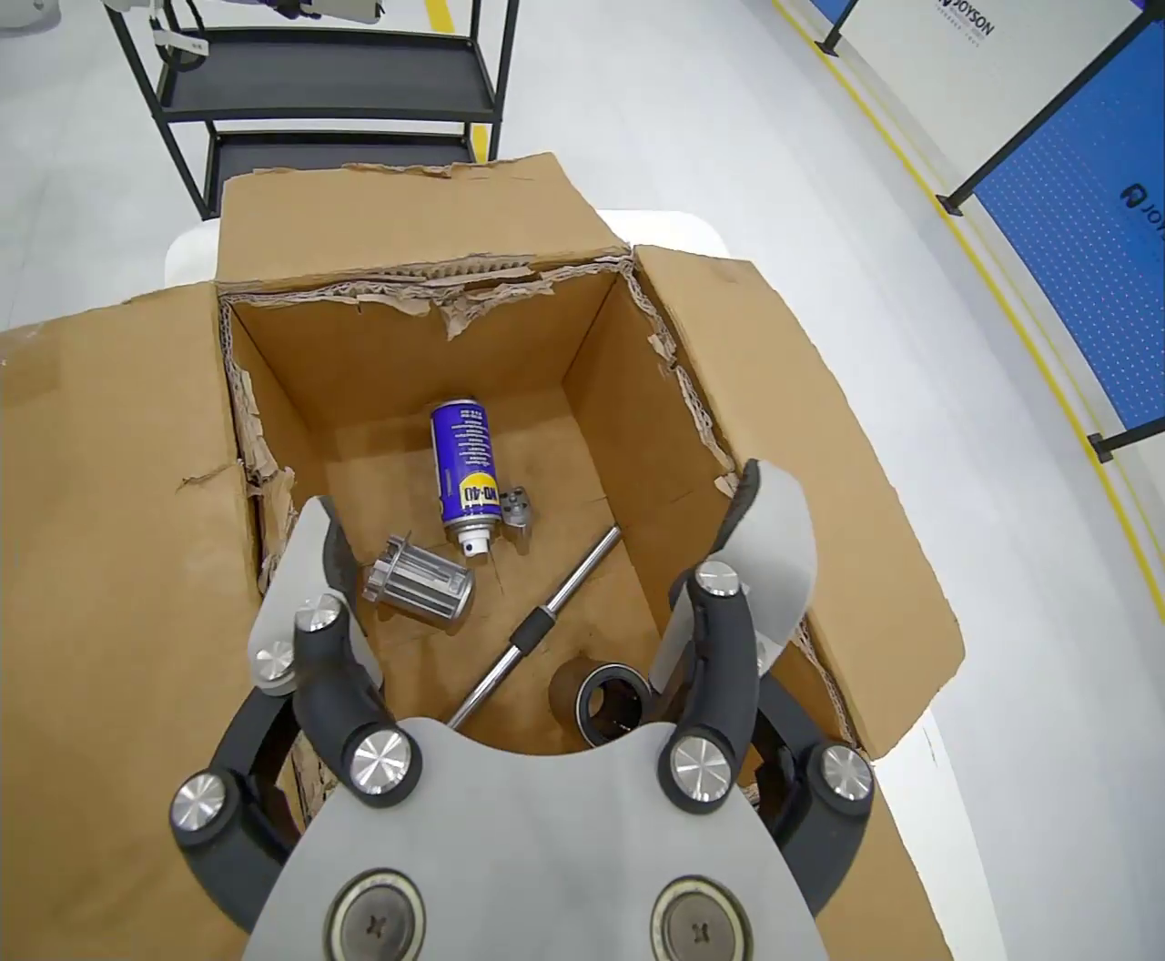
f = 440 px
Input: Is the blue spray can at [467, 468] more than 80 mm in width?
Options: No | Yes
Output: No
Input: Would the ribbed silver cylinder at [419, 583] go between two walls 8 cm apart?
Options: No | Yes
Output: Yes
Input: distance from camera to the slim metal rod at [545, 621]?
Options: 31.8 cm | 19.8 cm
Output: 31.8 cm
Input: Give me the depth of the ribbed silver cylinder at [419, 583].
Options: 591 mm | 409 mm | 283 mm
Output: 283 mm
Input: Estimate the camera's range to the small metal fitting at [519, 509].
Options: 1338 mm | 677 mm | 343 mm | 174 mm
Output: 343 mm
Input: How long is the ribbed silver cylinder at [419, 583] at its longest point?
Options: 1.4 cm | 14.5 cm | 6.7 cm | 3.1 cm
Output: 6.7 cm
